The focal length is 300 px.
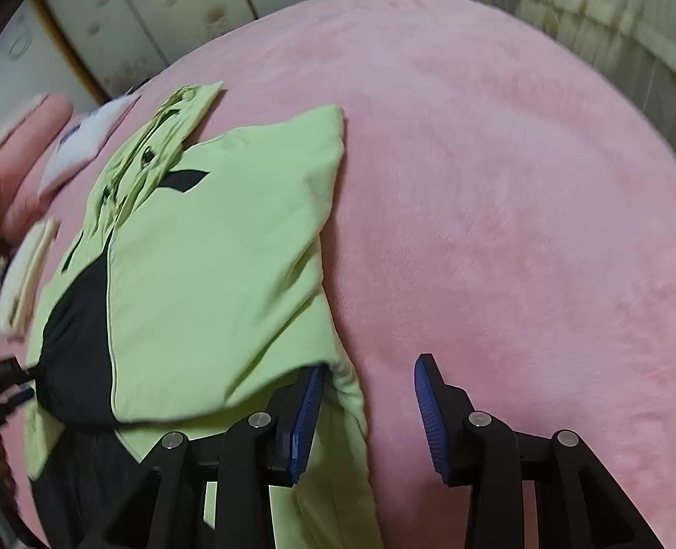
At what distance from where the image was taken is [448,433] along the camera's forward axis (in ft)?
0.23

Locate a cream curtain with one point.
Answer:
[651, 52]

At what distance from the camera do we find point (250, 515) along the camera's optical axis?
41 millimetres

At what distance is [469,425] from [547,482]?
0.101 feet

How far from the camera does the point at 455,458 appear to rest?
61mm

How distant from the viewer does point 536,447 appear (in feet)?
0.20

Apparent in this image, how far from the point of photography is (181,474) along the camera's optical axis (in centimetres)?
5.1

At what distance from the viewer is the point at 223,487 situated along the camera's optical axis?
4.8 cm

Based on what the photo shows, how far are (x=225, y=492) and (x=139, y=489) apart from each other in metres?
0.03

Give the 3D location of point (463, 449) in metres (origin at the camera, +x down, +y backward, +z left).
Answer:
(0.046, -0.064, -0.032)

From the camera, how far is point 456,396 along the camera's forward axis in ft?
0.29

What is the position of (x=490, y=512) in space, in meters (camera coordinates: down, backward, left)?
(0.050, -0.041, -0.031)

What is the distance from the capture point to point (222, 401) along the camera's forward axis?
122mm
